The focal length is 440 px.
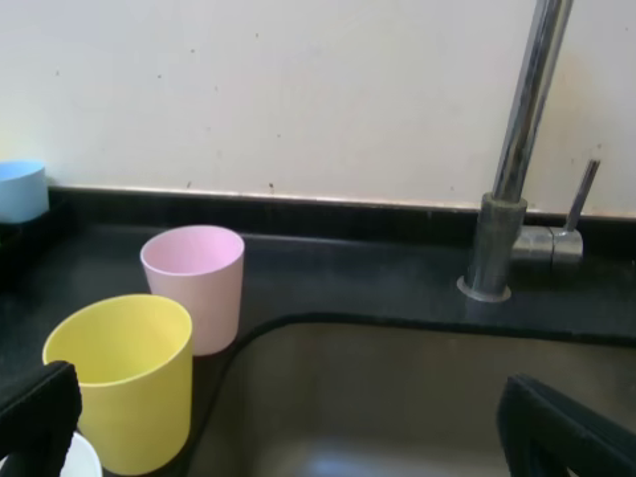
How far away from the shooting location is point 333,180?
48.3 cm

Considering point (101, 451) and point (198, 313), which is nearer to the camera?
point (101, 451)

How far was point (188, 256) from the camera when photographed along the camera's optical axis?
337 millimetres

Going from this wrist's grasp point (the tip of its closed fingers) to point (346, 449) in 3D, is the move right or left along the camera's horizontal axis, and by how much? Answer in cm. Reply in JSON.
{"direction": "right", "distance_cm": 2.4}

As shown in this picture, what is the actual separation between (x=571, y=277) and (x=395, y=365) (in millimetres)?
227

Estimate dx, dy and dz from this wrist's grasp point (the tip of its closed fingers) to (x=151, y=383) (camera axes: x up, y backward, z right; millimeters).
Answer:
(-39, -107, -76)

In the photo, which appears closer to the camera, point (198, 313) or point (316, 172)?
point (198, 313)

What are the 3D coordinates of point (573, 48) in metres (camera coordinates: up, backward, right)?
(0.176, -0.415, 0.235)

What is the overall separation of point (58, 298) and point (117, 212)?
0.493 ft

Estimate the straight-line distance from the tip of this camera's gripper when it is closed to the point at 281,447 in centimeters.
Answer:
21.4

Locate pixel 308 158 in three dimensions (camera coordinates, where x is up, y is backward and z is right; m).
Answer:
(0.087, -0.474, -0.011)

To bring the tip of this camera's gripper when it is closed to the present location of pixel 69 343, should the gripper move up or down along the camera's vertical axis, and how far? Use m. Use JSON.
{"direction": "down", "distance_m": 0.026}

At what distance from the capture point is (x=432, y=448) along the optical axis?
0.285 m

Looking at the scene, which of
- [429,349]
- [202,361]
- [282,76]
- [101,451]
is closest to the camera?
[101,451]

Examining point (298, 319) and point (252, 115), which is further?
point (252, 115)

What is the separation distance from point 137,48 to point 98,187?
17.5cm

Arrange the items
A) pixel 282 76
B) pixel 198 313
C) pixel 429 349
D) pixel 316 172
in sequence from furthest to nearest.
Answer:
pixel 316 172 > pixel 282 76 > pixel 429 349 > pixel 198 313

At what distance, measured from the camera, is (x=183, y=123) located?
46.9 cm

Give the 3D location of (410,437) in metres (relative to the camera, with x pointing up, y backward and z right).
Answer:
(-0.134, -0.294, 0.062)

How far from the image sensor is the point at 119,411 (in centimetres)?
20.6

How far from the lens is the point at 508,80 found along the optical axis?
42.4cm

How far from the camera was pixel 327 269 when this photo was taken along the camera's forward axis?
44.6 cm

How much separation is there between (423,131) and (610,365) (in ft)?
0.861

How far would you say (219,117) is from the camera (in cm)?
46.1

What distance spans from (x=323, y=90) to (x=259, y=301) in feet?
0.722

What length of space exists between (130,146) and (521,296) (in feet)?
1.445

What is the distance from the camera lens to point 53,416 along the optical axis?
8.3cm
